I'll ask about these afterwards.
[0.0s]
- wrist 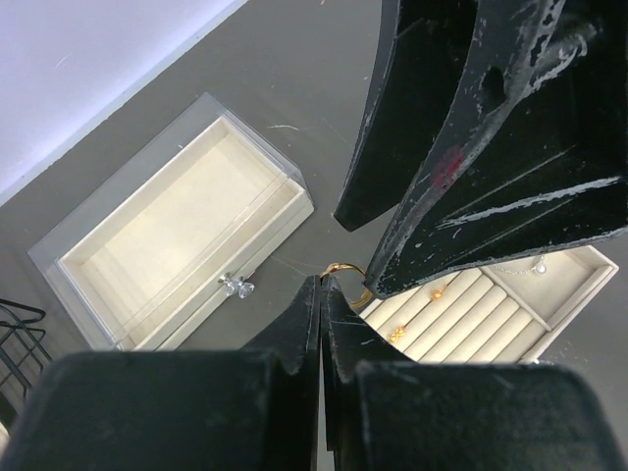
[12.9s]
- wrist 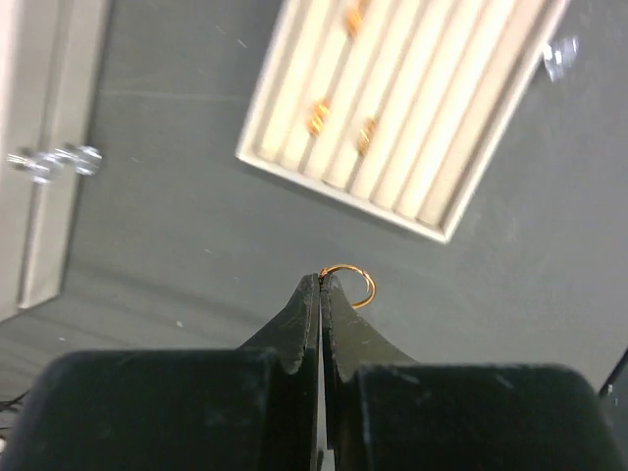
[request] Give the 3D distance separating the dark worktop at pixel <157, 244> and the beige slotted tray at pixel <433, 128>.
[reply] 20.4 centimeters
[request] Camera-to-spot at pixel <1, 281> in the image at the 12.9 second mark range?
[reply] 23.9 centimeters
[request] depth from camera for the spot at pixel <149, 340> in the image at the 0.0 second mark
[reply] 34.9 centimeters
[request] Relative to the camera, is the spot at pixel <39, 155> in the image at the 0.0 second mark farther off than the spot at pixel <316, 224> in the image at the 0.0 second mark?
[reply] yes
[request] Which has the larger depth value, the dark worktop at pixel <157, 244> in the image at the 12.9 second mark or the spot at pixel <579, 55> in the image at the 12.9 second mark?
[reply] the dark worktop at pixel <157, 244> in the image at the 12.9 second mark
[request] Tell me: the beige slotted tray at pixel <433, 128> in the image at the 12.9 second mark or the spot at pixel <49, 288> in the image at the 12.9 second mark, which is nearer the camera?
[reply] the beige slotted tray at pixel <433, 128> in the image at the 12.9 second mark
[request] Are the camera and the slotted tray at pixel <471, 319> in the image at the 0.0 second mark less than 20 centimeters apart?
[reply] no
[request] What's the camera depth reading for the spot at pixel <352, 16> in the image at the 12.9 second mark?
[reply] 21.1 centimeters
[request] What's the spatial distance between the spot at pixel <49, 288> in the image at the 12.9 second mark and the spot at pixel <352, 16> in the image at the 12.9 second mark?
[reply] 28.2 centimeters
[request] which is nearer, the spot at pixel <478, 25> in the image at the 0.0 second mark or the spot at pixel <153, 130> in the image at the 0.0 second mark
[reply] the spot at pixel <478, 25> in the image at the 0.0 second mark
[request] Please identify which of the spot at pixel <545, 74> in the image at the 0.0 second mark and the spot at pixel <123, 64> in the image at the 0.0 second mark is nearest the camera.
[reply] the spot at pixel <545, 74> in the image at the 0.0 second mark
